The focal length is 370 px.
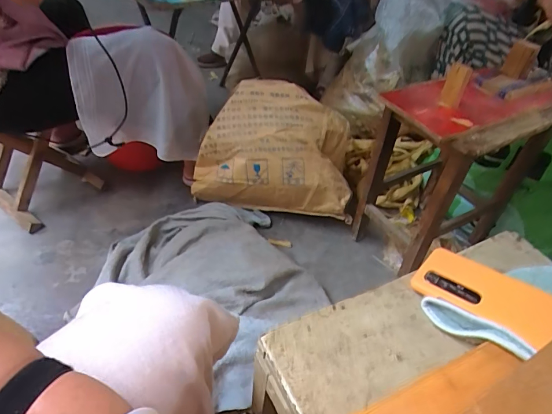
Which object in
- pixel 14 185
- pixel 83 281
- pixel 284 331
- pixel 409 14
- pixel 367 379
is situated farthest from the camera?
pixel 409 14

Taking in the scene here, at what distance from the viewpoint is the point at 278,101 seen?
101.9 centimetres

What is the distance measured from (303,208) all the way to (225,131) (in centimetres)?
30.2

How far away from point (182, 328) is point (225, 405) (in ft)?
1.27

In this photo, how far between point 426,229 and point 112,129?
0.80 meters

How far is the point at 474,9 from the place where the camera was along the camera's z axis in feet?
4.10

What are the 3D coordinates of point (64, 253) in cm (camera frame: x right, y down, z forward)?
(-55.0, 12.1, 96.9)

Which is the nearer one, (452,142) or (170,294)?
(170,294)

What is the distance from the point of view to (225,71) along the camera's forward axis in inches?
74.89

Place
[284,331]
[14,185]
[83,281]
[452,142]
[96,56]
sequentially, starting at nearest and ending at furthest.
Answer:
[284,331], [452,142], [96,56], [83,281], [14,185]

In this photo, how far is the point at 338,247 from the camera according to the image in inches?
41.92

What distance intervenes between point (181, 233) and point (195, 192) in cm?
17.2

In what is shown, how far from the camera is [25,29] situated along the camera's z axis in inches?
31.41

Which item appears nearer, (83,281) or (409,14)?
(83,281)

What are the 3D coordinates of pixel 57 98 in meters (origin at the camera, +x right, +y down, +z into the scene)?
(-0.496, -0.248, 0.846)

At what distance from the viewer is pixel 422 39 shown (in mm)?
1263

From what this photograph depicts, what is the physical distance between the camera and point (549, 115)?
29.68 inches

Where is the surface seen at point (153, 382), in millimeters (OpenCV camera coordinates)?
(-106, 151, 321)

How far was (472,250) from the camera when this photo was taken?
450 mm

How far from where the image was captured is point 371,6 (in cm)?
191.6

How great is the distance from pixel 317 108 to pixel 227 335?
744mm

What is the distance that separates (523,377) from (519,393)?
0.042ft

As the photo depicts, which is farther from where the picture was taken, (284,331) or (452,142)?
(452,142)
